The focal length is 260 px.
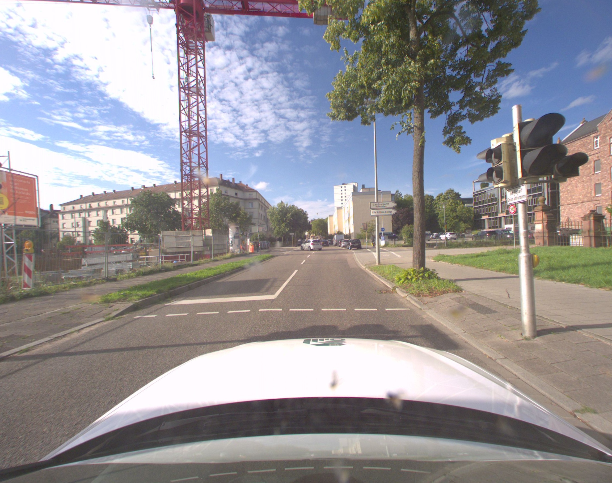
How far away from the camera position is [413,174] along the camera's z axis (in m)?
7.47

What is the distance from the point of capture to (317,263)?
1635 centimetres

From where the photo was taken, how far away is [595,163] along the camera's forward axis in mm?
40105

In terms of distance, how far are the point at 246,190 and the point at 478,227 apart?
6972 cm

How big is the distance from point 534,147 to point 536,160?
0.18 m

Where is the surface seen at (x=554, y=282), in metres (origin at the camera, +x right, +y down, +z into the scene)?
(6.56, 1.07, 6.43)

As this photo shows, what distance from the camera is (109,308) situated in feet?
21.6

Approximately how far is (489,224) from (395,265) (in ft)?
243

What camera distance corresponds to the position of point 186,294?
28.2ft

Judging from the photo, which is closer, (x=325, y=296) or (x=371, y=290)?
(x=325, y=296)

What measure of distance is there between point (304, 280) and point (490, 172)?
727cm

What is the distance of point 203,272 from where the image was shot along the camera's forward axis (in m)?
12.4

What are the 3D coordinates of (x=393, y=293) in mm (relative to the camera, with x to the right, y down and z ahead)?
(2538, 1471, 7292)

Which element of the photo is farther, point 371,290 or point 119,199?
point 119,199

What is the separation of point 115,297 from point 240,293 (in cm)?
325

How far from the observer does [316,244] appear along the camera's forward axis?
3516 centimetres

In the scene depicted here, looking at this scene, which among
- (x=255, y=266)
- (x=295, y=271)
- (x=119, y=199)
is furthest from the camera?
(x=119, y=199)

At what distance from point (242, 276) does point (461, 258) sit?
11.5 metres

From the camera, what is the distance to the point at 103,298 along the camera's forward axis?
285 inches

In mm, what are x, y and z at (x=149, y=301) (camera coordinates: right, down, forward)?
(-4330, 1647, 7456)

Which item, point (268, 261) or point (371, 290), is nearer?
point (371, 290)

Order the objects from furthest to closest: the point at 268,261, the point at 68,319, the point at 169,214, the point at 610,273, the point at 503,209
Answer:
the point at 503,209 → the point at 169,214 → the point at 268,261 → the point at 610,273 → the point at 68,319

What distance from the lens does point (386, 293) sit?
23.2 ft
